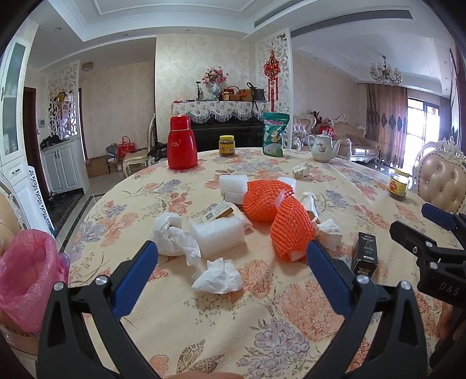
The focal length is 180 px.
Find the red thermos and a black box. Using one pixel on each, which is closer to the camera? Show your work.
Red thermos: at (182, 147), depth ~ 72.9 cm
Black box: at (364, 252), depth ~ 22.4 cm
Comparison: 22.4 < 72.9
Closer: black box
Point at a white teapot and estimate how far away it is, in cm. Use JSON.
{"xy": [323, 148], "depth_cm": 83.8}
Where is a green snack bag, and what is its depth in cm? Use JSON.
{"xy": [273, 134], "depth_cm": 91.7}
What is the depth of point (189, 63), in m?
2.30
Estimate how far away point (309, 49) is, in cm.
261.3
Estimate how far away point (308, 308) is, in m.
0.19
